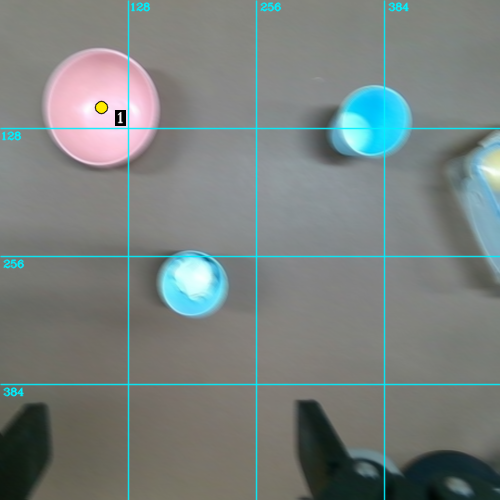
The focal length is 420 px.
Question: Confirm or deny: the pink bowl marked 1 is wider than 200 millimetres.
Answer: no

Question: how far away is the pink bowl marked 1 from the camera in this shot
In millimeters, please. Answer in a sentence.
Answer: Relative to the camera, the pink bowl marked 1 sits at a depth of 530 millimetres.

